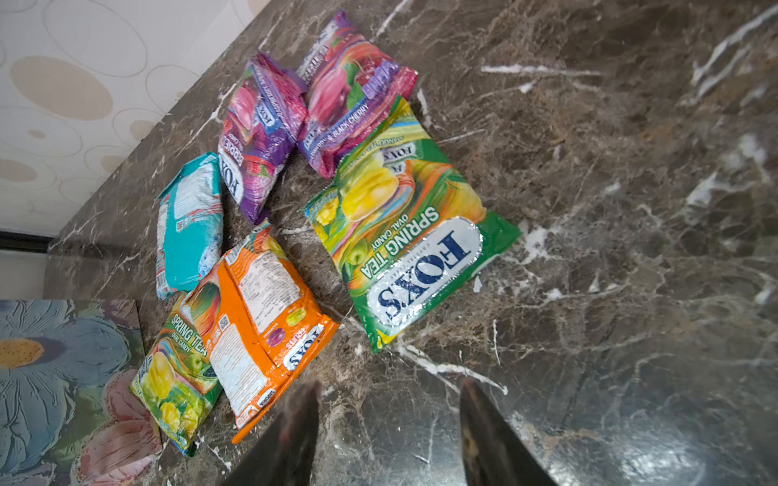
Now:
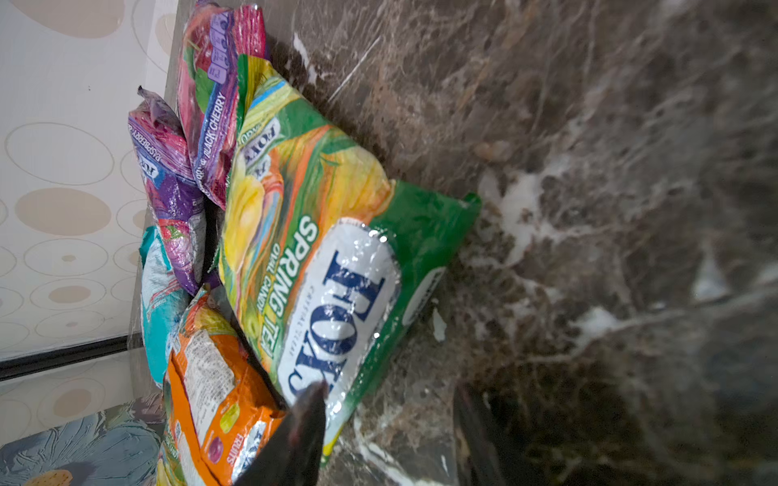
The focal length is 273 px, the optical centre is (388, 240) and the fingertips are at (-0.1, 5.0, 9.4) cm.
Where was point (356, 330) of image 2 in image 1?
[442, 273]
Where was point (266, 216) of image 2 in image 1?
[399, 197]
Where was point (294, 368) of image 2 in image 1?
[388, 287]
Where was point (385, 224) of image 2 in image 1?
[481, 227]
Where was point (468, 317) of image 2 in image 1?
[496, 283]
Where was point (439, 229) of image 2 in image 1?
[503, 237]
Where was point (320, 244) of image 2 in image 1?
[440, 224]
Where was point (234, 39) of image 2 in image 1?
[394, 81]
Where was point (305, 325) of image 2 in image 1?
[412, 263]
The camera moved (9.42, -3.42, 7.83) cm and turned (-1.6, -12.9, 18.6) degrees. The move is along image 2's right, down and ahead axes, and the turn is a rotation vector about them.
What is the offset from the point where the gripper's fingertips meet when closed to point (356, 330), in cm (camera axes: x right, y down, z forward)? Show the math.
Same point in image 1: (442, 273)
Lens distortion: small
Without the rotation = (442, 273) rotated by (1.6, 12.9, -18.6) degrees = (516, 237)
Parallax in x = 516 - 356 = 160 px
Pixels from centre = 516 - 388 = 128 px
Depth = (focal length · move right - pixels from centre · move ahead) / parallax = (273 · 9.42 - 128 · 7.83) / 160 = (2571.66 - 1002.24) / 160 = 1569.42 / 160 = 9.8 cm
Right of the camera ≈ -1.2 cm
Down from the camera ≈ 3.0 cm
Offset = (right, down, depth) - fingertips = (-1.2, 3.0, 9.8) - (-0.1, 5.0, 9.4) = (-1.1, -2.0, 0.4) cm
Between the fingers? maybe
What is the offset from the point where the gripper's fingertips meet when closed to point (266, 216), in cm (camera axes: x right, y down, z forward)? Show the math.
Same point in image 1: (399, 197)
Lens distortion: small
Without the rotation = (399, 197) rotated by (1.6, 12.9, -18.6) degrees = (445, 176)
Parallax in x = 445 - 266 = 179 px
Pixels from centre = 445 - 388 = 57 px
Depth = (focal length · move right - pixels from centre · move ahead) / parallax = (273 · 9.42 - 57 · 7.83) / 179 = (2571.66 - 446.31) / 179 = 2125.35 / 179 = 11.9 cm
Right of the camera = (x - centre x) · depth / focal length = (266 - 388) · 11.9 / 273 = -5.3 cm
Down from the camera = (y - centre y) · depth / focal length = (216 - 240) · 11.9 / 273 = -1.0 cm
Offset = (right, down, depth) - fingertips = (-5.3, -1.0, 11.9) - (-0.1, 5.0, 9.4) = (-5.2, -6.0, 2.5) cm
Between the fingers? no
